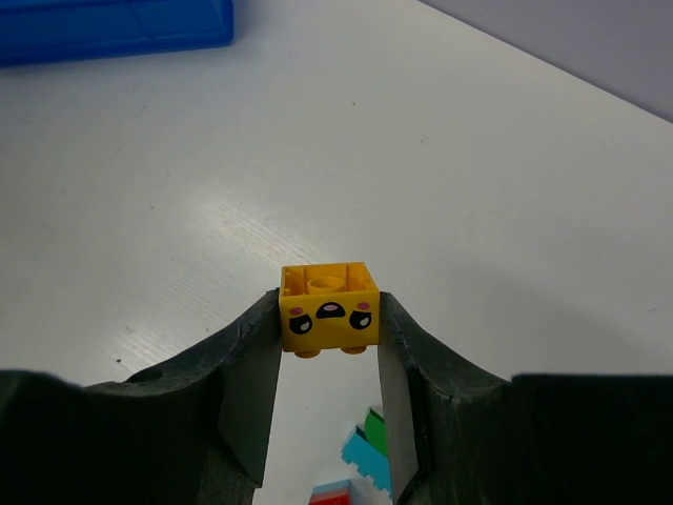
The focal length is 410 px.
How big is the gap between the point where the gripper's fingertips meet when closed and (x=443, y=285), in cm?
25.3

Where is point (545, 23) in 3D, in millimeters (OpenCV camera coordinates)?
(194, -219, 395)

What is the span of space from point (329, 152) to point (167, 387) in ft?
1.223

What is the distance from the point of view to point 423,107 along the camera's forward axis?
1.391 feet

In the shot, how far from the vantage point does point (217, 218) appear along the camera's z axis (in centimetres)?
40.7

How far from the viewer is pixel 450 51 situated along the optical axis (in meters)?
0.438

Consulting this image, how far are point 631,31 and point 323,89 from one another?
0.934 feet

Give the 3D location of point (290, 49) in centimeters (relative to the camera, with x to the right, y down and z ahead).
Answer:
(-5.9, -21.8, 44.7)

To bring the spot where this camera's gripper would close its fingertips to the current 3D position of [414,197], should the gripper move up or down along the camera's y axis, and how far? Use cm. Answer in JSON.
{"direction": "up", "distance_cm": 7.0}

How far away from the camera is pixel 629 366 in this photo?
0.359 metres

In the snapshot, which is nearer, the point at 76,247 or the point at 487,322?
the point at 487,322

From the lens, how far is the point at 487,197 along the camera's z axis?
399 mm

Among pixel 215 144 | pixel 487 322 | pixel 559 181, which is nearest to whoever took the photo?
pixel 487 322

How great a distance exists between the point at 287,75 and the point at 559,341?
1.236ft

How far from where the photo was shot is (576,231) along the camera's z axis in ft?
1.272

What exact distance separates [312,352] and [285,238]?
10.57 inches

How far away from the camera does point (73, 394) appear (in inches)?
1.57

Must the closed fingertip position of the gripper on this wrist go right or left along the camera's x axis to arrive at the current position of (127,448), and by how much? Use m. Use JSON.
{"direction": "left", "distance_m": 0.021}

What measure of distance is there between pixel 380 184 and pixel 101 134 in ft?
0.986

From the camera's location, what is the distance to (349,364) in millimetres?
370

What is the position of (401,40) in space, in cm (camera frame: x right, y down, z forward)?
(6.1, -22.6, 44.3)

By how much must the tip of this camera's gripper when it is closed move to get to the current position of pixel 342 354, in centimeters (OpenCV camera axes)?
(0.3, 7.5, 22.3)

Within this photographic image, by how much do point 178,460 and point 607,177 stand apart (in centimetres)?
45.1

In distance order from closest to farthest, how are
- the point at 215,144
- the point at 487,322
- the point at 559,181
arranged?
1. the point at 487,322
2. the point at 559,181
3. the point at 215,144

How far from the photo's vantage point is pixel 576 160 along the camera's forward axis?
0.403 meters

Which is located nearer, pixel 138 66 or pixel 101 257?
pixel 101 257

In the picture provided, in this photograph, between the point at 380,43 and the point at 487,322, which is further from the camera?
the point at 380,43
